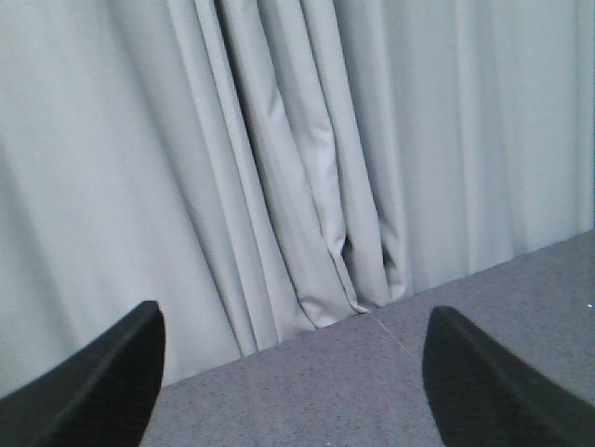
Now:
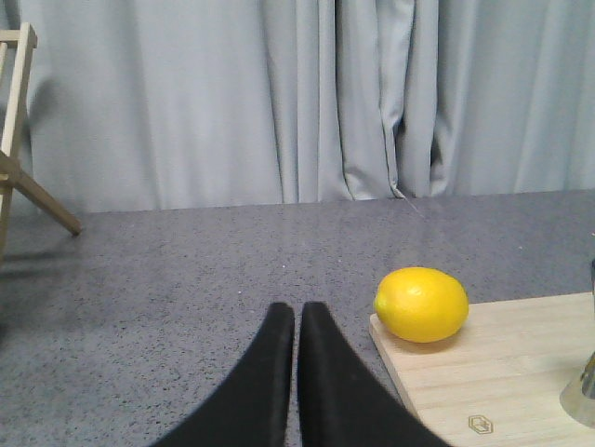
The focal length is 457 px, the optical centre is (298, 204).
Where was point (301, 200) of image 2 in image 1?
[261, 347]
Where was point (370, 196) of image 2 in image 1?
[333, 320]
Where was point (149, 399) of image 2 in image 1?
out of view
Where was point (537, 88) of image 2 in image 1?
[468, 174]
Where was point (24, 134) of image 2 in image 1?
out of view
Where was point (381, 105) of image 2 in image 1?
[323, 233]
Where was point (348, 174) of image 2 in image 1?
[304, 303]
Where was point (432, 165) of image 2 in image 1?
[387, 271]
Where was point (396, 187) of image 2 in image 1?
[357, 304]
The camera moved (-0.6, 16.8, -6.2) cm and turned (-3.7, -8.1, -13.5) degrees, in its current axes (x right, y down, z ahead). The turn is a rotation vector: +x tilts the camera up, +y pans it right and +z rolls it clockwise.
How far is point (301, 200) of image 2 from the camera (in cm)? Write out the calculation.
Same point in image 1: (261, 347)
Lens distortion: small
With the camera's turn undone = (261, 347) rotated by (3.7, 8.1, 13.5) degrees = (297, 310)
Disparity in y = 310 − 200 = 110 px
Pixels from centre = 310 − 204 = 106 px
Depth = (focal length × move down − pixels from centre × move ahead) ÷ disparity = (457 × 16.8 − 106 × (-6.2)) ÷ 110 = (7677.6 − (-657.2)) ÷ 110 = 8334.8 ÷ 110 = 75.8 cm
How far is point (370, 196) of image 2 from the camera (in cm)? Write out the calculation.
Same point in image 1: (333, 320)
Lens distortion: small
With the camera's turn undone = (333, 320) rotated by (3.7, 8.1, 13.5) degrees = (373, 303)
Disparity in y = 303 − 196 = 107 px
Pixels from centre = 303 − 204 = 99 px
Depth = (focal length × move down − pixels from centre × move ahead) ÷ disparity = (457 × 16.8 − 99 × (-6.2)) ÷ 107 = (7677.6 − (-613.8)) ÷ 107 = 8291.4 ÷ 107 = 77.5 cm
